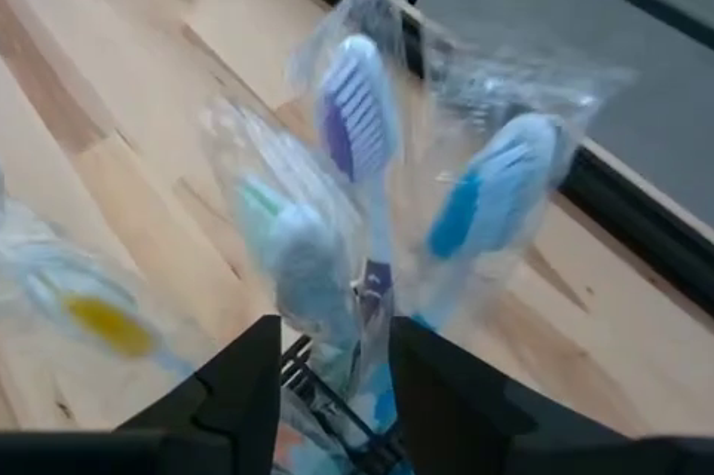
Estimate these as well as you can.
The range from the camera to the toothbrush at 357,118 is 11 cm.
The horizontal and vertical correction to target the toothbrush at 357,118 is 0 cm to the right and 5 cm up.
